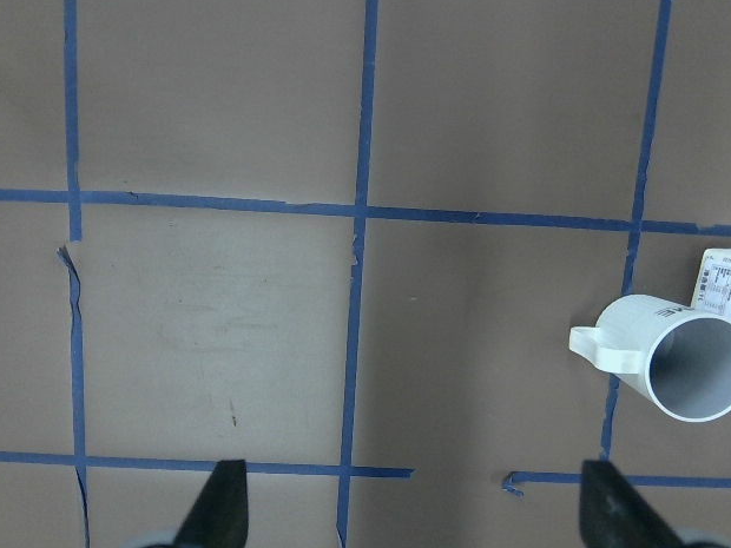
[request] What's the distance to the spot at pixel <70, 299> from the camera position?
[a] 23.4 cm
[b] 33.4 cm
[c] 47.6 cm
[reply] [c] 47.6 cm
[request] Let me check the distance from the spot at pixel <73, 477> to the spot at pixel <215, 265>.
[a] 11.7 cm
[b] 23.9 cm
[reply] [b] 23.9 cm
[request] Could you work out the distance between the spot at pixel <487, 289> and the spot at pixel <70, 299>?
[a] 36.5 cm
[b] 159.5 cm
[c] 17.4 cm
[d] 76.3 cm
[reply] [a] 36.5 cm
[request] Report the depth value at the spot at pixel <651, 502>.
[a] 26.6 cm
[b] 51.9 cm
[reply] [b] 51.9 cm
